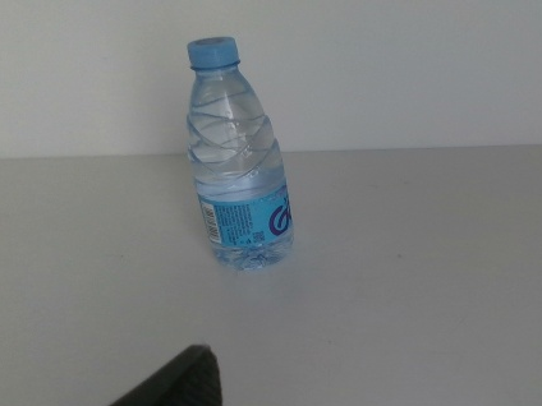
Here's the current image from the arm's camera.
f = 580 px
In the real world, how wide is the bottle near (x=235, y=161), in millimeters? 60 millimeters
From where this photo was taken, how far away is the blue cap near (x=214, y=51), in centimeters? 36.2 centimeters
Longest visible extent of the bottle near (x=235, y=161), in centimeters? 16.6 centimeters
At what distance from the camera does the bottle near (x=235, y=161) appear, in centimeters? 38.4 centimeters
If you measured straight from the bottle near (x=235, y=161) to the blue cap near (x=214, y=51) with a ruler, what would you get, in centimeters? 7.0 centimeters
